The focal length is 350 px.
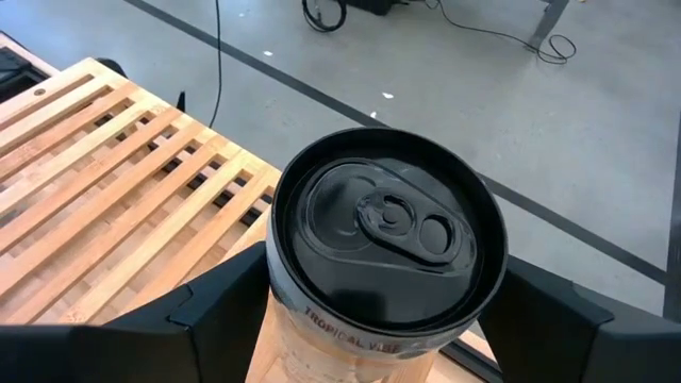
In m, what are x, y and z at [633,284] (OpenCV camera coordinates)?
(1.217, 0.374, 1.408)

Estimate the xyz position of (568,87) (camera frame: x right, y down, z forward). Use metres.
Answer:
(1.399, -0.643, 2.075)

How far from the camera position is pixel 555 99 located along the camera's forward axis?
1.998 m

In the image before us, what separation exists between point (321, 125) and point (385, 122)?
325 mm

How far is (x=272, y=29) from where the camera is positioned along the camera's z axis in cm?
208.3

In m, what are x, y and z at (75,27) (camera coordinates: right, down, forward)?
(-1.489, -0.943, 1.937)

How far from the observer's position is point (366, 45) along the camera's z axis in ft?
6.837

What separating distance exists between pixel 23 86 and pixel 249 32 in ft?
5.644

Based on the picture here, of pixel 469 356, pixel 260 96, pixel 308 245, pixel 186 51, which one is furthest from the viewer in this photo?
pixel 186 51

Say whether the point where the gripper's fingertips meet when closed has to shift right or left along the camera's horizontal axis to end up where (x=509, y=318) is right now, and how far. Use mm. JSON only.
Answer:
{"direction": "right", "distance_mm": 30}

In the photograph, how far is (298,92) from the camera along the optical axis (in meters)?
1.797

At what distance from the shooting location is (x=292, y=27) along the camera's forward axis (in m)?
2.113

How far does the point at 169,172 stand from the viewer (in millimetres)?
281

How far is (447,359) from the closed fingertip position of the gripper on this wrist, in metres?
0.319

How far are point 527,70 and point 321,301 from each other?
2.478 metres

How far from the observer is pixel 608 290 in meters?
1.381

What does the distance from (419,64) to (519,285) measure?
2.152 metres

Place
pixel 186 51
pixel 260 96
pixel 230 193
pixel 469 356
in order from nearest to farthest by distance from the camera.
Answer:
pixel 230 193 < pixel 469 356 < pixel 260 96 < pixel 186 51

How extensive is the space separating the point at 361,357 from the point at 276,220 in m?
0.040

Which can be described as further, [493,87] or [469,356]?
[493,87]

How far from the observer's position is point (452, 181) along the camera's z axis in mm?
96

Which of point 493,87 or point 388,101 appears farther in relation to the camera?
point 493,87

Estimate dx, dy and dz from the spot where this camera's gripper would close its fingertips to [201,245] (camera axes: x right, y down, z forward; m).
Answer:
(-0.105, 0.017, 0.130)

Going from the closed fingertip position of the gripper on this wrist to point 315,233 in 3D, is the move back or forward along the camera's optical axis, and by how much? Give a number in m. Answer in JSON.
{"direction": "back", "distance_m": 0.026}

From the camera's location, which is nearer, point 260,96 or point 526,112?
point 260,96

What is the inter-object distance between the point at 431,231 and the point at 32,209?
11.22 inches

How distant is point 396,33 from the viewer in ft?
7.140
